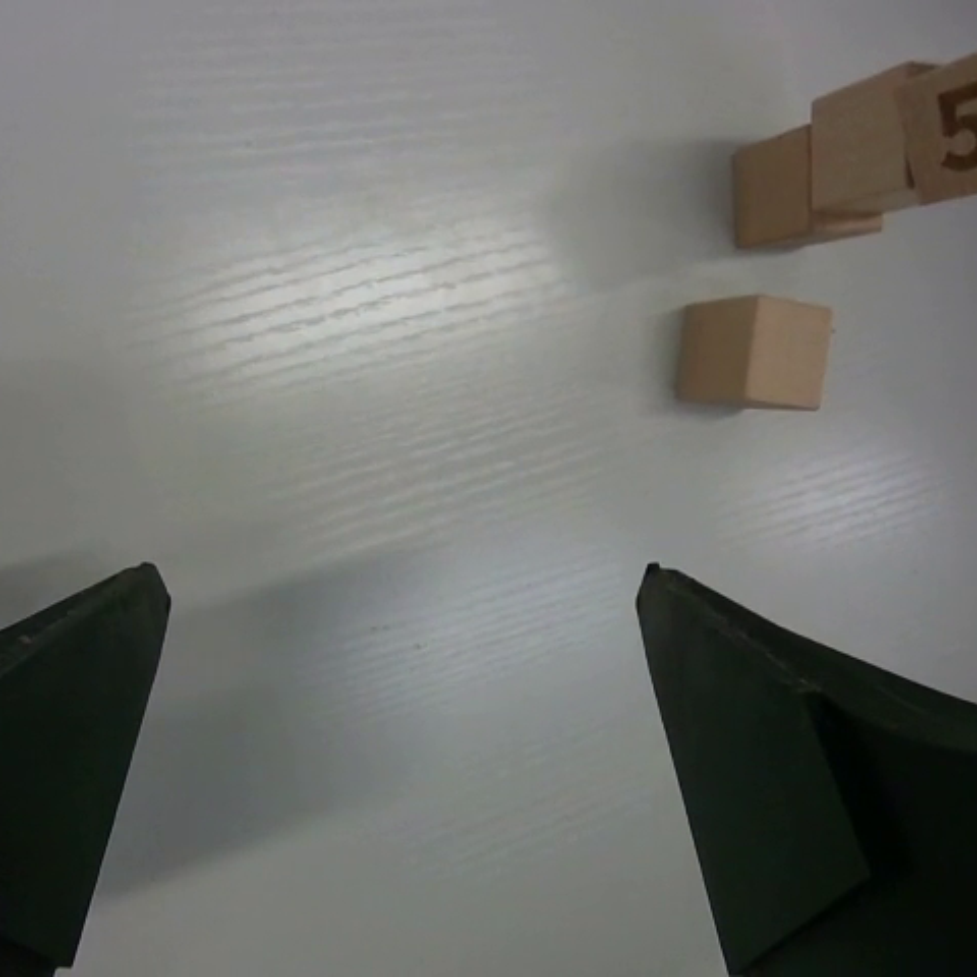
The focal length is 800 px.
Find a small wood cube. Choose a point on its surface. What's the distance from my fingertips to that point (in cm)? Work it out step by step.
Where the fingertips would meet: pixel (396, 589), depth: about 14.9 cm
Small wood cube: pixel (754, 347), depth: about 22.1 cm
Forward = object depth - fingertip depth = 22.1 - 14.9 = 7.2 cm
Right of the fingertips: about 9.6 cm
Down from the fingertips: about -5.8 cm
Straight-line distance = sqrt(forward^2 + right^2 + down^2) = sqrt(7.2^2 + 9.6^2 + (-5.8)^2) = 13.3 cm
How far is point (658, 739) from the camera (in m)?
0.26
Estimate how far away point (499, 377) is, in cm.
22.4
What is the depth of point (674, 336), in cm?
24.4
